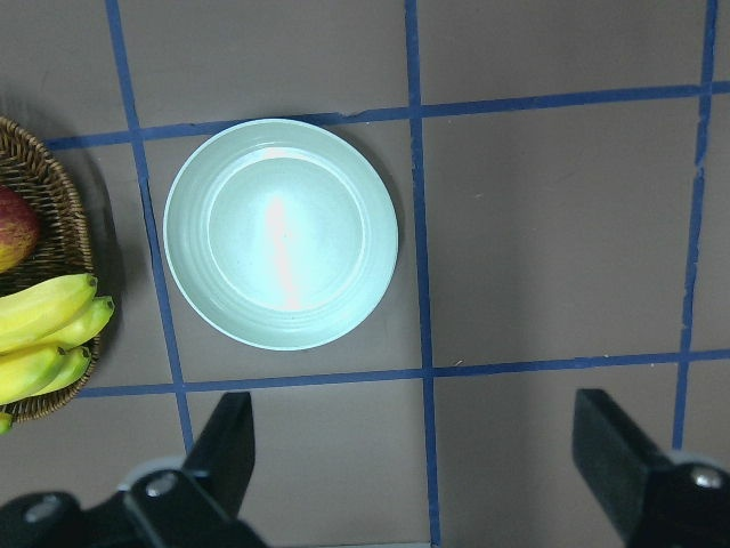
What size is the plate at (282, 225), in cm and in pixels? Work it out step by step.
True span ≈ 19.6 cm
Opposite edges: (174, 181), (386, 287)
Span in pixels = √((386 - 174)² + (287 - 181)²) = 237 px
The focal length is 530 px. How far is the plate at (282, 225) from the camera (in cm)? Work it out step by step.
Depth = focal length · true span / span in pixels = 530 · 19.6 / 237 = 43.8 cm
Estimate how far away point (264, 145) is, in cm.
43.8
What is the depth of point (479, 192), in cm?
46.0
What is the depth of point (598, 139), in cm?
44.7
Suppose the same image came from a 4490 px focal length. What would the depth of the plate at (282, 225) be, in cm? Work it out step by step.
Depth = focal length · true span / span in pixels = 4490 · 19.6 / 237 = 371.3 cm
